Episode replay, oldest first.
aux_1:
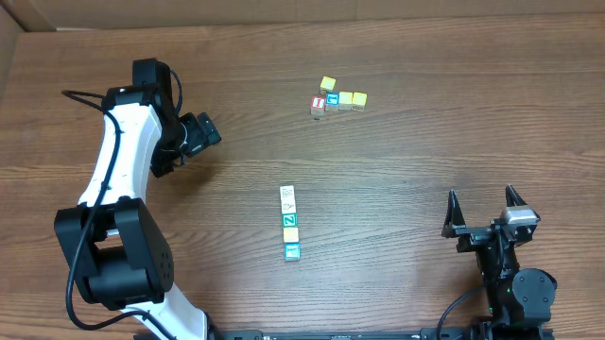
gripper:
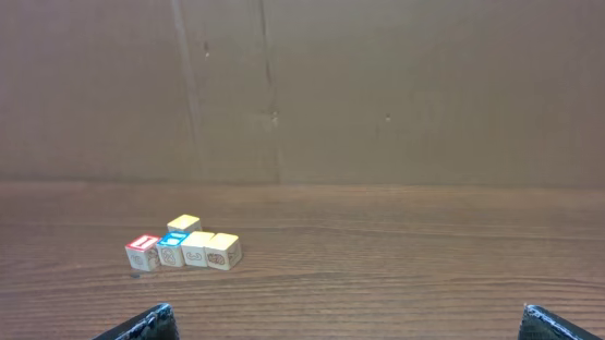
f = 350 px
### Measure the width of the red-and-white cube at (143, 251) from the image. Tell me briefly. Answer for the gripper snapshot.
Looks like 34 millimetres.

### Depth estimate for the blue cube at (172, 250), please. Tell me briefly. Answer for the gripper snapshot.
About 417 millimetres from the camera.

